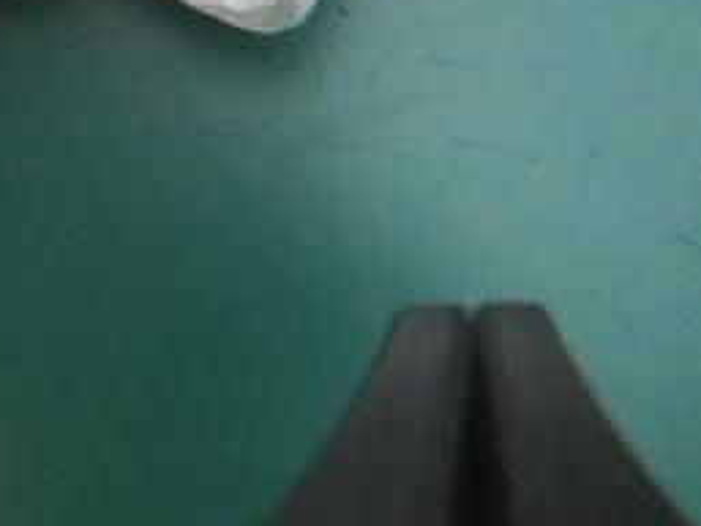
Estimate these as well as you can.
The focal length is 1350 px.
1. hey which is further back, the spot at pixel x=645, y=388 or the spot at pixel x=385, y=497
spot at pixel x=645, y=388
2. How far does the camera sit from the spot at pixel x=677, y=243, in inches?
12.6
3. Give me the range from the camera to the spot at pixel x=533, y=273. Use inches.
12.5
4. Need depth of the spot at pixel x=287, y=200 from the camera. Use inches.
12.4
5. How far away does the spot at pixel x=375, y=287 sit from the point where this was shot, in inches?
12.4
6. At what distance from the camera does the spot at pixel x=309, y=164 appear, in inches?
12.4
